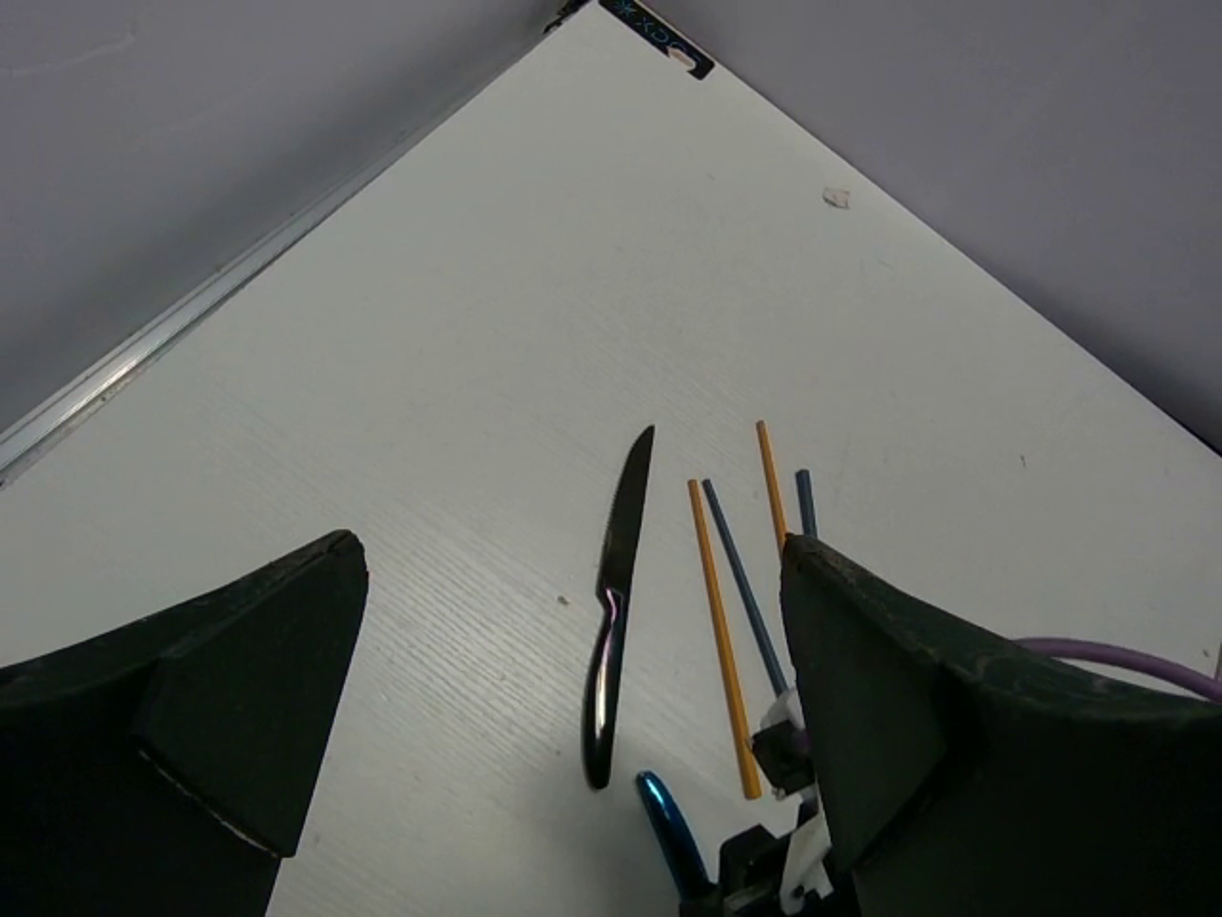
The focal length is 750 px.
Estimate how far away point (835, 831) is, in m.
0.115
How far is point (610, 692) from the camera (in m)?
0.404
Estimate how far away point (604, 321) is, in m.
0.504
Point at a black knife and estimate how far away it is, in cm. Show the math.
Location: (613, 591)
Endpoints: (590, 783), (633, 446)
Size in pixels = √((633 − 590)² + (783 − 446)²) = 340 px
Real size ≈ 19.7 cm
Distance from the camera = focal length × real size / size in pixels = 750 × 19.7 / 340 = 43.5 cm
